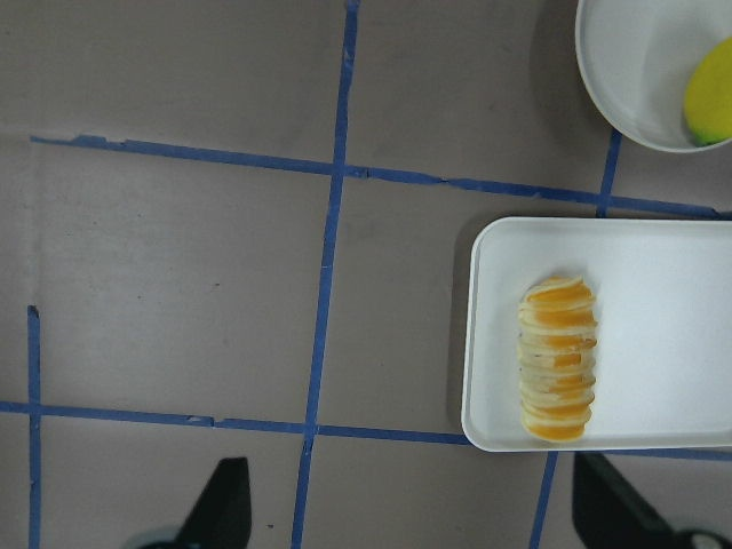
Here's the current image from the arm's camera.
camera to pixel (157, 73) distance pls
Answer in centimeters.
42.5 centimeters
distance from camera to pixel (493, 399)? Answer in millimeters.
502 millimeters
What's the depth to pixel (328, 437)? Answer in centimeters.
49.9 centimeters
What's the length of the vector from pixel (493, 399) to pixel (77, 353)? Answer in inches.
15.0 inches
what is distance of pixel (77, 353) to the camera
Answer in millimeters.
465 millimeters
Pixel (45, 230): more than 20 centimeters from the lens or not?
yes
